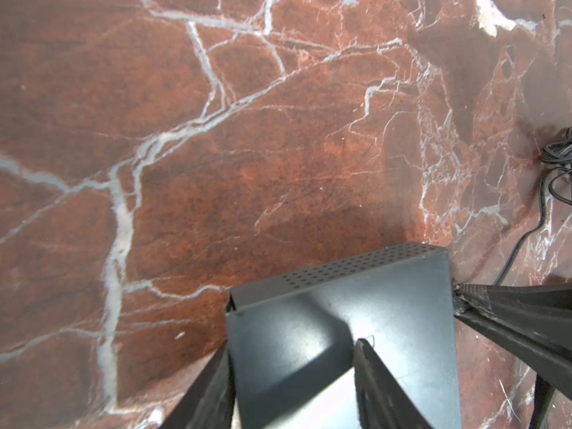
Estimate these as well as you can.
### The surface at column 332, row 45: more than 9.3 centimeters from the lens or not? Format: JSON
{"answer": true}

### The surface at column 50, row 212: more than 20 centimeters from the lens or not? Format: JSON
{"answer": false}

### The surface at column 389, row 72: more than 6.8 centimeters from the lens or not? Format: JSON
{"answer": true}

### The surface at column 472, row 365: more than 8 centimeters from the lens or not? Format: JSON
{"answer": true}

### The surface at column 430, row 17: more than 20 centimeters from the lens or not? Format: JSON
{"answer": false}

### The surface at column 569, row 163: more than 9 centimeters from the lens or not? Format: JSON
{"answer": true}

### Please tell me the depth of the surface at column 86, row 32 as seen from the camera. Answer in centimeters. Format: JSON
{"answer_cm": 8.7}

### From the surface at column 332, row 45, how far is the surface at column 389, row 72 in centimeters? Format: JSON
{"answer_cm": 3.5}

